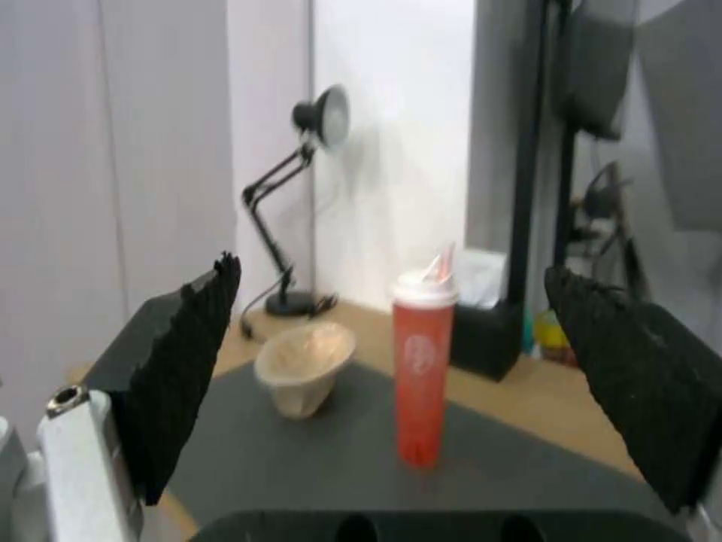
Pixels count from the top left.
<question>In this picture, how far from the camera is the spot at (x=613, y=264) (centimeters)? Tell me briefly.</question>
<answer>Looks like 222.0 centimetres.</answer>
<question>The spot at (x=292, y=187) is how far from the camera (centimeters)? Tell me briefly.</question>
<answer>Roughly 121.7 centimetres from the viewpoint.</answer>
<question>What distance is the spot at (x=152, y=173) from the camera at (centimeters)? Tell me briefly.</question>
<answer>Roughly 117.8 centimetres.</answer>
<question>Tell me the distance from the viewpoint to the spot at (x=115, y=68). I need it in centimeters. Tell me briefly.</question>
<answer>107.2 centimetres, roughly.</answer>
